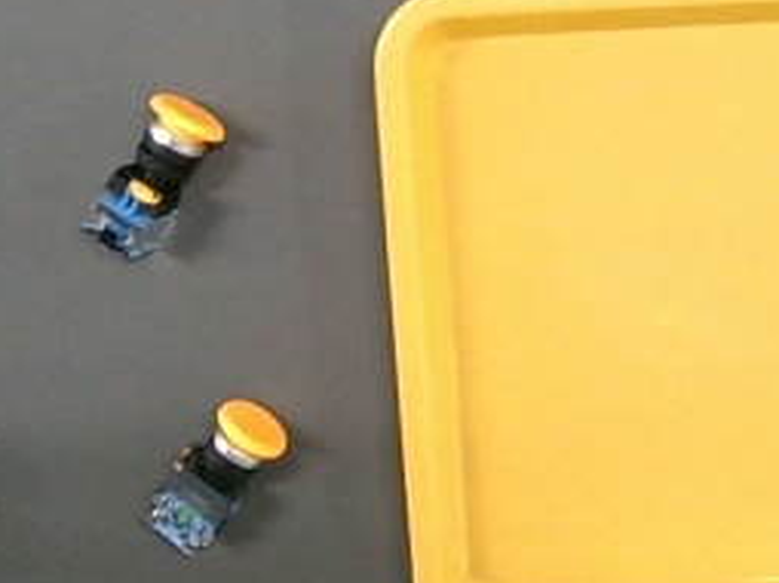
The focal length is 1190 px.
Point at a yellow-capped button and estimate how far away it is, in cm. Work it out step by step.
Location: (253, 428)
Endpoints: (225, 403), (277, 455)
Apparent size = √((277 - 225)² + (455 - 403)²) = 74 px
Real size ≈ 3.8 cm
Distance = focal length × real size / apparent size = 1190 × 3.8 / 74 = 61.1 cm
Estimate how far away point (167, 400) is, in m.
0.631
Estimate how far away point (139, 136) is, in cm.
61.0
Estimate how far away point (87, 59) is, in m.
0.606
